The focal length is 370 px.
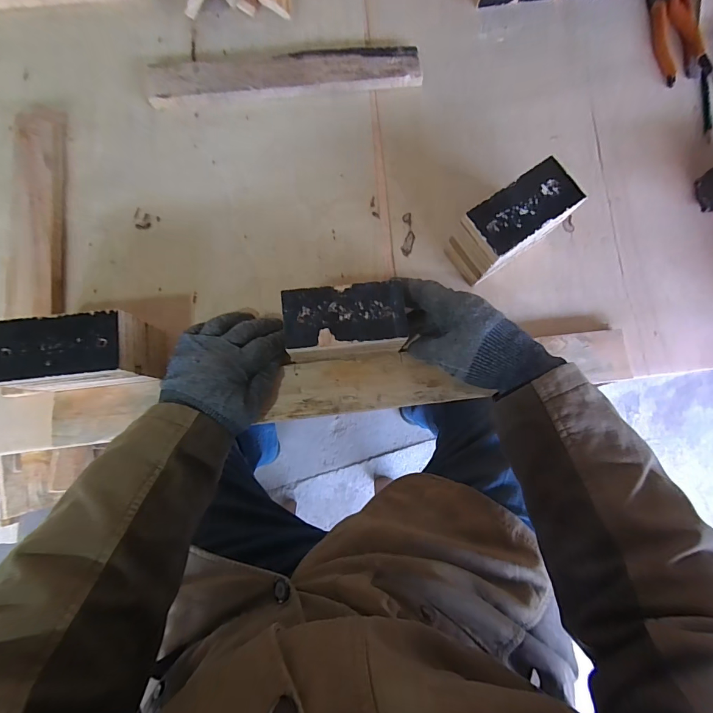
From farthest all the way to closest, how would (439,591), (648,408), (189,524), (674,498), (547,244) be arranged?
(648,408) → (547,244) → (439,591) → (189,524) → (674,498)

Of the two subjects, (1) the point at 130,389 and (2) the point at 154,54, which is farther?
(2) the point at 154,54

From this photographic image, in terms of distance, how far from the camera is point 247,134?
47.6 centimetres

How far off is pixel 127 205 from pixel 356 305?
1.116 ft

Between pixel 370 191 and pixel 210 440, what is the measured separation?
0.354 meters

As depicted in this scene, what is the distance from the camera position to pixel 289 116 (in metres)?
0.477

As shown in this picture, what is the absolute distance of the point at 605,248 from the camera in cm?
47.2

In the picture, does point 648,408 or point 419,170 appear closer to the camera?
point 419,170

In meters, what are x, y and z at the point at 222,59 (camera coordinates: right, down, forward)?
(-0.178, -0.396, 0.492)

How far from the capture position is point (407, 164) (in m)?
0.481

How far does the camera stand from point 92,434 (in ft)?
1.304

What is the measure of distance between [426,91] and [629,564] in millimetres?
554

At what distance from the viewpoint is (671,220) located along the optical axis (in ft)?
1.553

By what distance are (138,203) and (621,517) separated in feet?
1.948

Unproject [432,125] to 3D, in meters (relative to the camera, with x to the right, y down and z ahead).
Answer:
(0.100, -0.305, 0.487)

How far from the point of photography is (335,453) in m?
1.014

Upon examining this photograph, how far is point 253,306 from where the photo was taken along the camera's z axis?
0.437m

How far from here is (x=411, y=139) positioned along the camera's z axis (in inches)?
19.10

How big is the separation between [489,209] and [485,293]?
4.45 inches

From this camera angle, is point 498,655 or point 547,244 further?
point 547,244

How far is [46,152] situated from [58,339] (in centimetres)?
29.0

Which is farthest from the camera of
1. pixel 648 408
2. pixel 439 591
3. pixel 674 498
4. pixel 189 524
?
pixel 648 408

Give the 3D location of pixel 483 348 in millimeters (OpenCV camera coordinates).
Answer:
(114, -7, 331)
